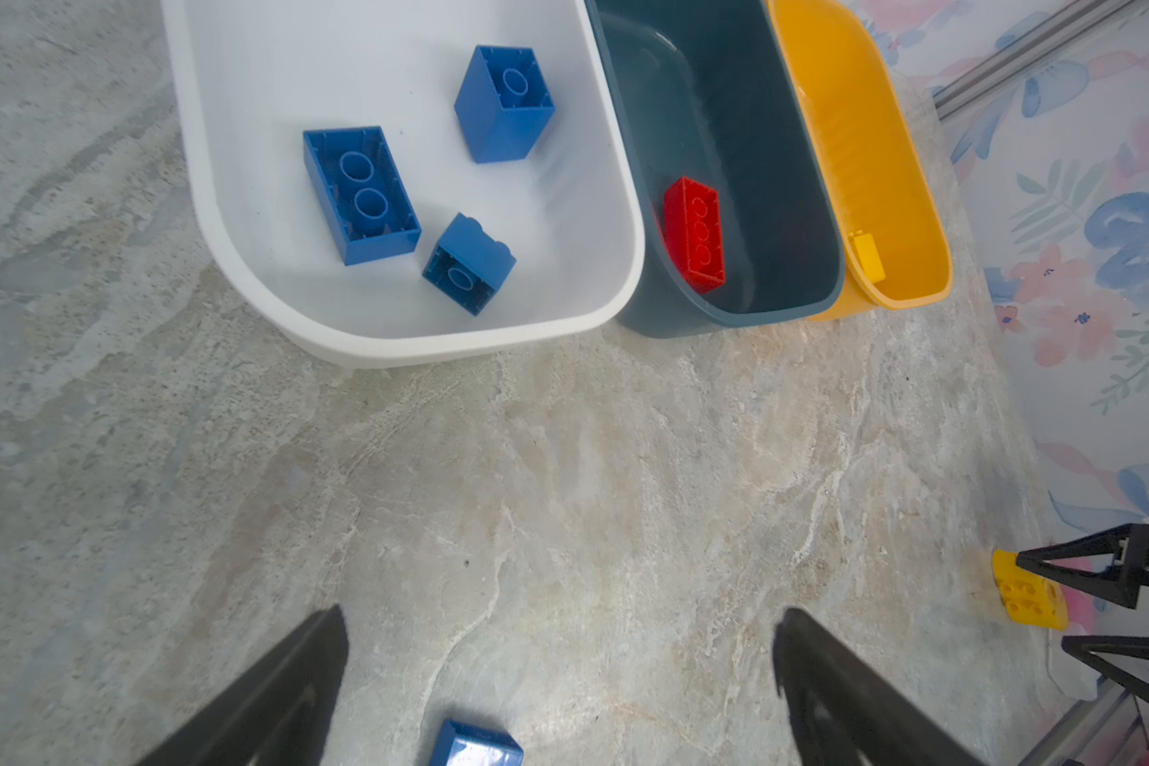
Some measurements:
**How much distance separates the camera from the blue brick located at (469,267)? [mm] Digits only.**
196

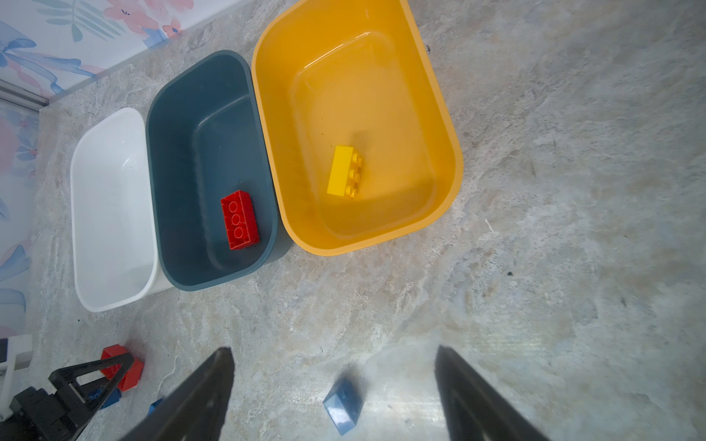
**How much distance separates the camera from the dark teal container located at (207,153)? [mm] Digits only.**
360

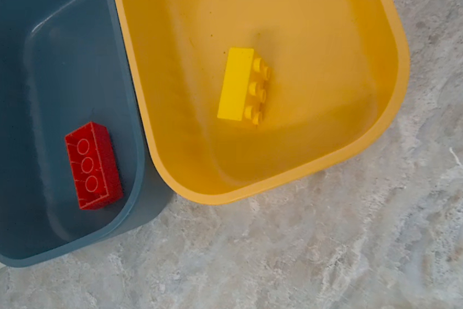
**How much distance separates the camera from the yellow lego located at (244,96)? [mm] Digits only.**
255

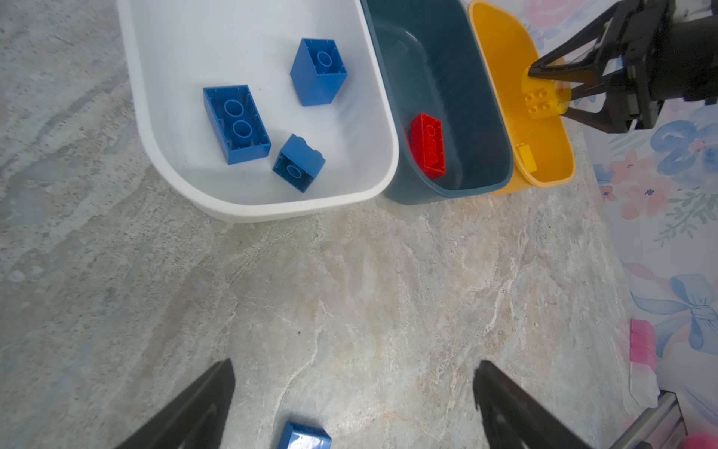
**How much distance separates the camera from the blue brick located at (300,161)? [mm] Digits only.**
191

